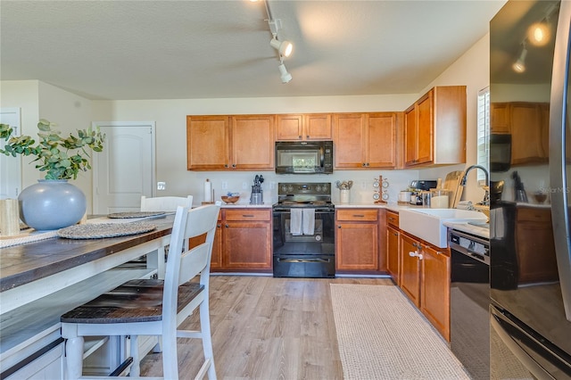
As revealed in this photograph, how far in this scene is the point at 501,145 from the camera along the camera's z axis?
0.94 m

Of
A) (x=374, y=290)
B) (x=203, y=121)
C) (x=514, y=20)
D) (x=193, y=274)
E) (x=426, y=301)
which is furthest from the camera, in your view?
(x=203, y=121)

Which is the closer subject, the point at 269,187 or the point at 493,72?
the point at 493,72

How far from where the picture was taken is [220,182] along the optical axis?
4008 millimetres

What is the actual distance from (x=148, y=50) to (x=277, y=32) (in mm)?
1279

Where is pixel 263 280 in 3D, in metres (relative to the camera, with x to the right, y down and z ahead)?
(-0.26, 1.07, 3.24)

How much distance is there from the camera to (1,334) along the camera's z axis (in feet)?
3.05

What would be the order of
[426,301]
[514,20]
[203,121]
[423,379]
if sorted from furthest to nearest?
[203,121]
[426,301]
[423,379]
[514,20]

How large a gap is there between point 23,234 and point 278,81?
111 inches

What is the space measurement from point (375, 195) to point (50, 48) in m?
3.92

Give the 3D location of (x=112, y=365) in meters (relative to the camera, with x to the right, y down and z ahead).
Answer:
(-0.86, 0.87, 1.36)

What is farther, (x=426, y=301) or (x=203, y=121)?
(x=203, y=121)

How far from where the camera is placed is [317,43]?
239 cm

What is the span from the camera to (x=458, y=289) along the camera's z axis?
1620 millimetres

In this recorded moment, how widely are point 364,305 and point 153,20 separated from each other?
2977 mm

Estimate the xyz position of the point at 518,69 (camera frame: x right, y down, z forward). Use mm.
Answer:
(724, -375, 848)

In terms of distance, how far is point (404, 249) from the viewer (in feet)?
8.59

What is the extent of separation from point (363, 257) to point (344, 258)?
222 millimetres

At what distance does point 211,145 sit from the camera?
3.71 metres

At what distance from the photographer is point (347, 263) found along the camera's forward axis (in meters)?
3.29

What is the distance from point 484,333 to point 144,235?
1.62 meters

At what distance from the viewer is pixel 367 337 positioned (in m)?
2.01

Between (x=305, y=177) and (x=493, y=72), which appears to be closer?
(x=493, y=72)
